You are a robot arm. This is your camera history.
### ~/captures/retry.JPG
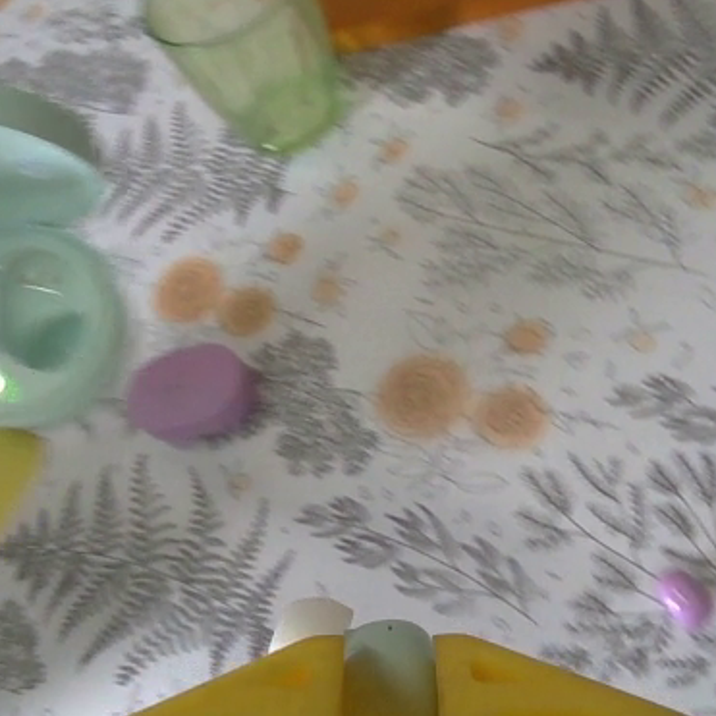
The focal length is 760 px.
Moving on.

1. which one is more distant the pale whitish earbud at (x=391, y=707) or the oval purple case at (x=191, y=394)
The oval purple case
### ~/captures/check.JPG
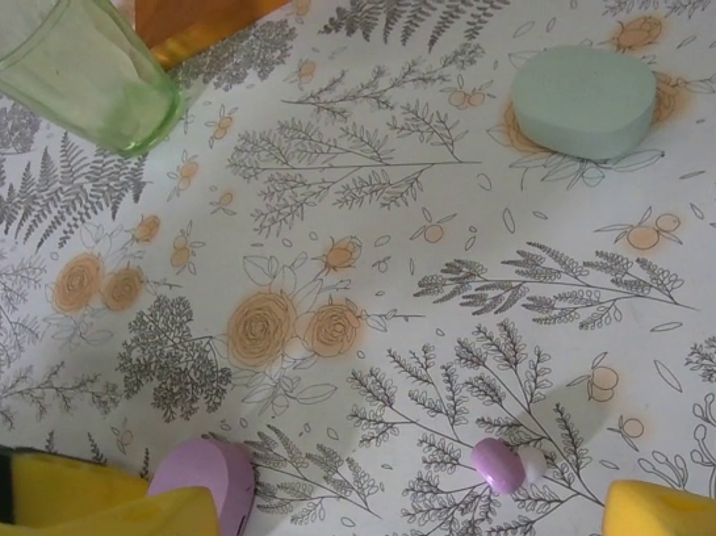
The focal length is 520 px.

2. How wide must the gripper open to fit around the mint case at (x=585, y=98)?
0.060 m
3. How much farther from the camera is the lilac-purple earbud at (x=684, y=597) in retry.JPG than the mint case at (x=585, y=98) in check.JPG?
0.056 m
